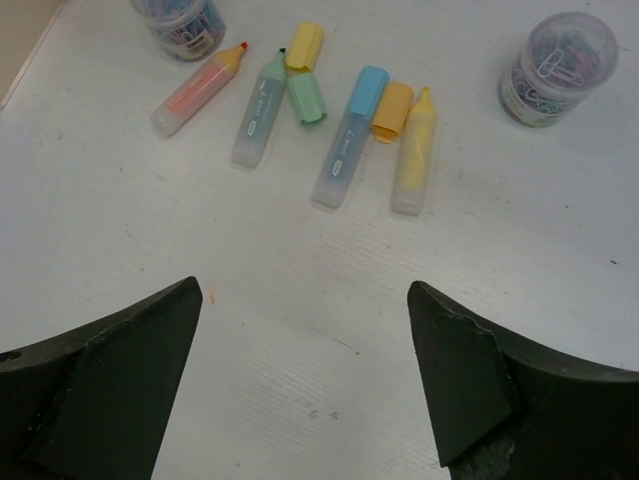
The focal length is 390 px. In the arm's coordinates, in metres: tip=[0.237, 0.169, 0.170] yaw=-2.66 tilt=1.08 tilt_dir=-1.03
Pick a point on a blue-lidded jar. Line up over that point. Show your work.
Blue-lidded jar: pixel (187, 27)
Spot straight below the gripper: (331, 305)
Offset right in the picture ≈ -0.111 m
Offset up in the picture ≈ 0.211 m
Picture right, in the arm's axes = (cos(yaw), sin(yaw)) = (cos(-2.66), sin(-2.66)) = (-0.886, -0.463)
Picture up, in the arm's axes = (-sin(yaw), cos(yaw)) = (0.463, -0.886)
Move = offset right × picture right + offset up × picture up = -0.111 × (-0.886, -0.463) + 0.211 × (0.463, -0.886) = (0.196, -0.136) m
Target = tip + move = (0.237, 0.169) + (0.196, -0.136) = (0.433, 0.033) m
Distance to move = √(0.196² + (-0.136)²) = 0.239 m
Lined up before moving (within 0.02 m)? 0.239 ≥ 0.02, so no
